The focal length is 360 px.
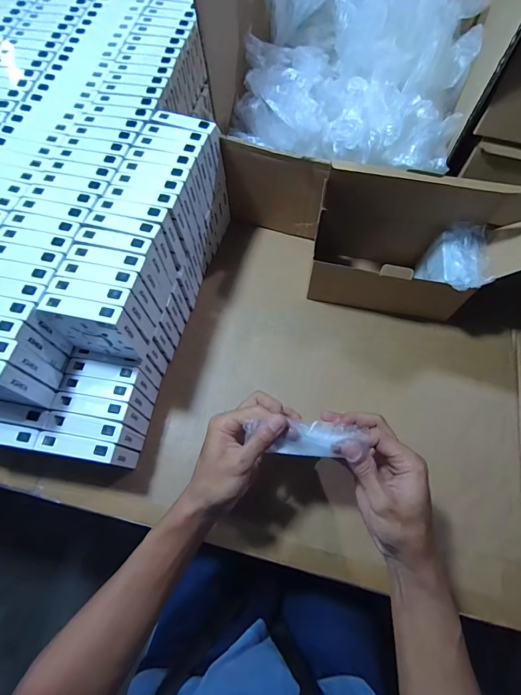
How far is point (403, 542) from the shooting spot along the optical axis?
31.0cm

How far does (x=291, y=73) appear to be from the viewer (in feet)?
1.438

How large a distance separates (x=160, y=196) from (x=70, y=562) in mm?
1023

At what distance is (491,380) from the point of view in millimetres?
498

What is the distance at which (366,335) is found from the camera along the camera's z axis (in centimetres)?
53.0

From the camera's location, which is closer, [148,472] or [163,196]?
[163,196]

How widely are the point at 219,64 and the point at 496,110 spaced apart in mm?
317

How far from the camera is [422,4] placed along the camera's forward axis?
43.7 cm

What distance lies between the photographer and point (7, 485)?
45.3 centimetres

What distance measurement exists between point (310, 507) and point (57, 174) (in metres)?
0.505

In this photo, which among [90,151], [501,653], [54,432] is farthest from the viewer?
[501,653]

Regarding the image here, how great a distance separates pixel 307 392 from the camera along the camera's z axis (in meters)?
0.493

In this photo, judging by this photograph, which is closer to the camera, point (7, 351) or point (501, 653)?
point (7, 351)

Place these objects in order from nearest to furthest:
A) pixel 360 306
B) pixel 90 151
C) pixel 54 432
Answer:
pixel 54 432 → pixel 90 151 → pixel 360 306

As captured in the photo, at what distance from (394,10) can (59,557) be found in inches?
52.81

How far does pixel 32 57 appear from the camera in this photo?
0.513 meters

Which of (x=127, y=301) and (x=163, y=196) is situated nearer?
(x=127, y=301)

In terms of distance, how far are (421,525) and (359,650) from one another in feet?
0.871

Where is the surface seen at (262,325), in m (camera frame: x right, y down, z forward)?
(0.004, -0.033, 0.540)

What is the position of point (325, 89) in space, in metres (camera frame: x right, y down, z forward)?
(0.082, -0.323, 0.451)

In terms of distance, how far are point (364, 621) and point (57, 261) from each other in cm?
57.4

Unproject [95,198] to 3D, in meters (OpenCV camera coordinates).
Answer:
(-0.190, -0.171, 0.415)

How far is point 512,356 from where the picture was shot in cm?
51.2
